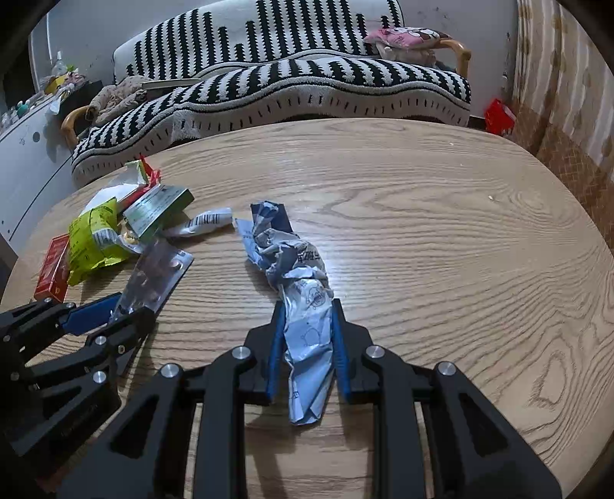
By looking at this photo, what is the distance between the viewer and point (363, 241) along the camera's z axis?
0.163 m

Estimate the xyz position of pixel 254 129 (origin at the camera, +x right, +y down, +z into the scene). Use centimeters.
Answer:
(-8.0, -18.0, 30.8)

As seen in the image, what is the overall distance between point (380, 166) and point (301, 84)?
0.519 meters

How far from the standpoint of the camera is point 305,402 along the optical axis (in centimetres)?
8.8

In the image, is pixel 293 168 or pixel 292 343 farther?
pixel 293 168

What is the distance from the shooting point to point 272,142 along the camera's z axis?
10.70 inches

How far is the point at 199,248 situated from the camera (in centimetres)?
17.1

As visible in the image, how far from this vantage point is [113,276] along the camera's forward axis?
15.8cm

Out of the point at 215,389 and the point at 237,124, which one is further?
the point at 237,124

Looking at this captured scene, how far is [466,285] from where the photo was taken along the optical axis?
0.133 meters

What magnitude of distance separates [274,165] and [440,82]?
762mm

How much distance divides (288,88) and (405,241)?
2.022 ft

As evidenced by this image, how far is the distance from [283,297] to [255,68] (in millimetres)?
844

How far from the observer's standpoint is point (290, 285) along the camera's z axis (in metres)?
0.114

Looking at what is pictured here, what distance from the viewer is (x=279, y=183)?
0.213 meters

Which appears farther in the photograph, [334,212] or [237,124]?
[237,124]

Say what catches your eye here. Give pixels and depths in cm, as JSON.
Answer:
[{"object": "crumpled wrapper", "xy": [303, 303], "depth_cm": 10.6}]

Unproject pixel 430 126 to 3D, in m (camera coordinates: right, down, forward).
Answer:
(0.194, -0.200, 0.299)
